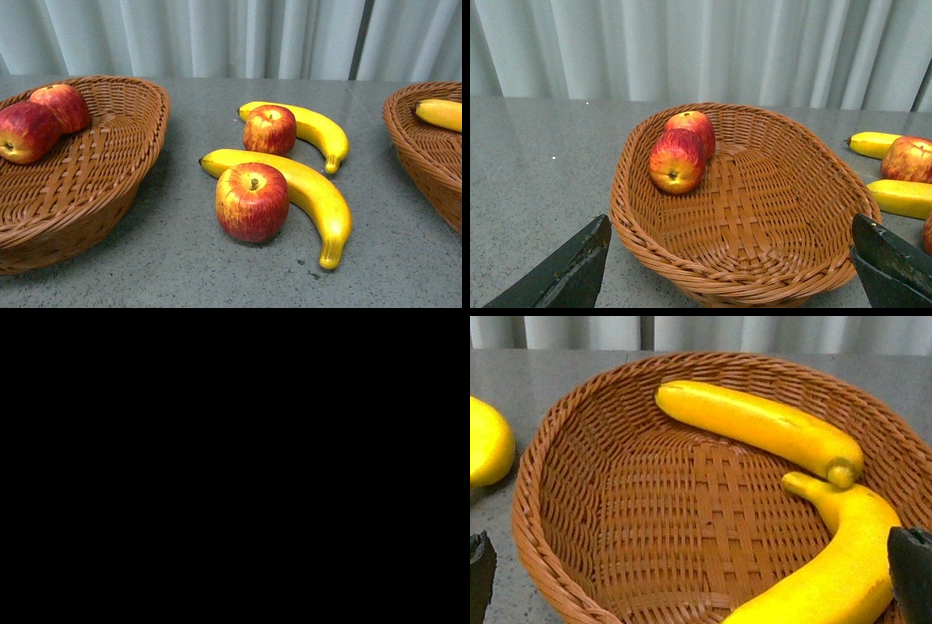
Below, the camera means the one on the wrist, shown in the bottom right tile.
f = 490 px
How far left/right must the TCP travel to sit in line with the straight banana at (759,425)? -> Right 0.087 m
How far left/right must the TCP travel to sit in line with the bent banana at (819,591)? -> Right 0.078 m
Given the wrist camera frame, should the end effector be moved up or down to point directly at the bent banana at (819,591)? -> Down
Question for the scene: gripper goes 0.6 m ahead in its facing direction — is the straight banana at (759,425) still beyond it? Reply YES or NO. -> NO
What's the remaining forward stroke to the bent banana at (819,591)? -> 0.086 m
